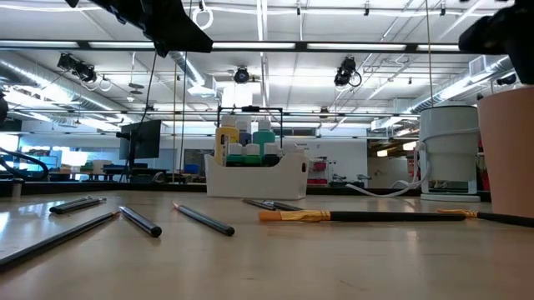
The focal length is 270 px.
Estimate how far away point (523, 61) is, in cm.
27.3
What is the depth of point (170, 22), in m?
0.405
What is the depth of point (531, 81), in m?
0.269
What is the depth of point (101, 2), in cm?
39.8
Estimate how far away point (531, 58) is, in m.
0.274
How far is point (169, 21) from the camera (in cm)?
40.0
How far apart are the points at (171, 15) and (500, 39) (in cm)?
41.1
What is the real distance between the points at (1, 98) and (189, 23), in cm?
30.6
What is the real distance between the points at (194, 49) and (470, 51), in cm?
39.8
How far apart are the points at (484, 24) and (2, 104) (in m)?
0.667
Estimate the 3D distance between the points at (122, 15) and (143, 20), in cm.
3.9
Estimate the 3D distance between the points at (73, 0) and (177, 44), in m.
0.153
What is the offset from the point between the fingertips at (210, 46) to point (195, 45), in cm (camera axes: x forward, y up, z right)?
0.5, 0.3, -2.6
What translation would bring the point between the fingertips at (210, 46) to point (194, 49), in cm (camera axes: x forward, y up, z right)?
0.5, -0.4, -2.7
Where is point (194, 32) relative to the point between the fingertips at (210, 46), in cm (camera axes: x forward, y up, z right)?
-2.8, 1.1, -1.9
